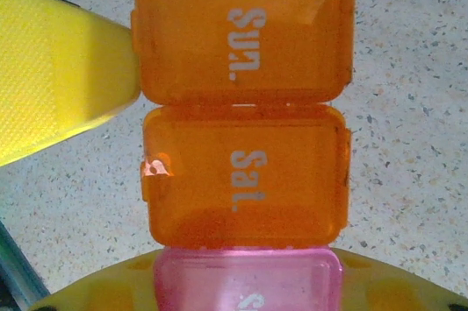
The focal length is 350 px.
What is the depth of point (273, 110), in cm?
6.5
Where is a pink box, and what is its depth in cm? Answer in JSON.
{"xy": [237, 299], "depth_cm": 7.0}
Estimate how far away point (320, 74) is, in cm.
6.3
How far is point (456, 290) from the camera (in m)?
0.173
